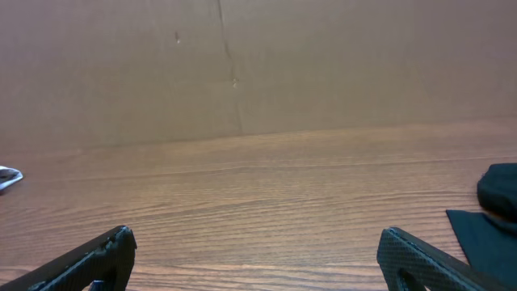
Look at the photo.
viewer distance to the dark cloth at x=485, y=233: 29.9 centimeters.
the dark cloth at x=485, y=233 lateral offset: Right 26.4 centimeters.
